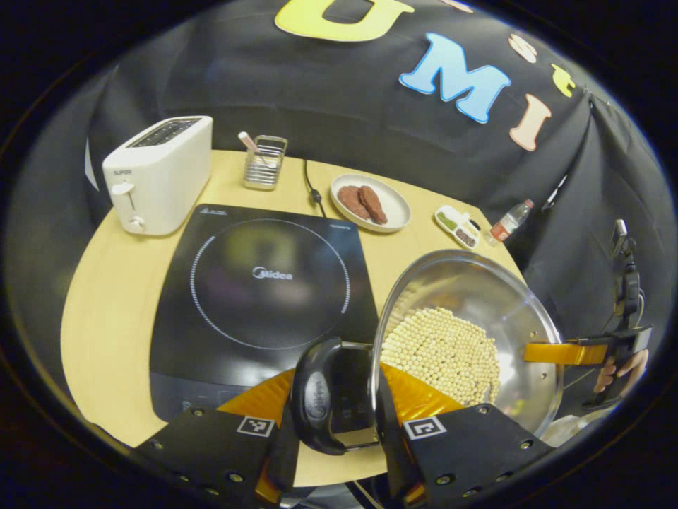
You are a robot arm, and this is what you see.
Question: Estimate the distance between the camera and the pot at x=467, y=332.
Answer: 22.6 centimeters.

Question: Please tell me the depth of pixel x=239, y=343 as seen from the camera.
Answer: 21.0 centimeters.

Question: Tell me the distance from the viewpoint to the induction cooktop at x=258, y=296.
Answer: 25.9 centimeters.

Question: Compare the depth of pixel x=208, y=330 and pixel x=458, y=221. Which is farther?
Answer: Pixel x=458, y=221.

